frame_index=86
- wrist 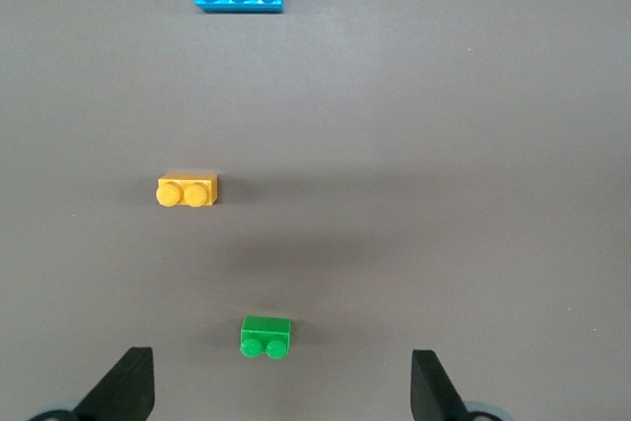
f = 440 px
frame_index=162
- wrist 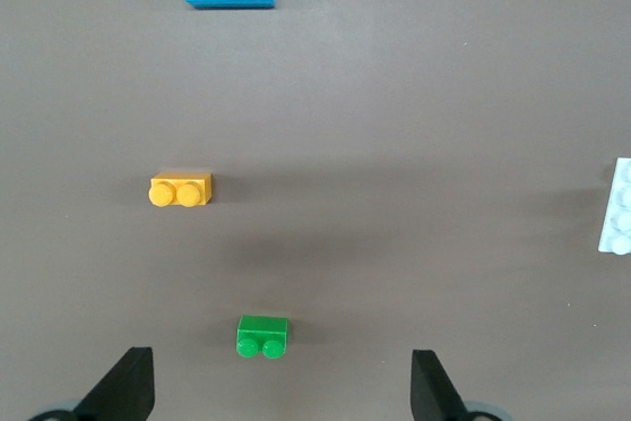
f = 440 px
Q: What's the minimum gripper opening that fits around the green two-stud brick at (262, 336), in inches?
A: 2.5 in
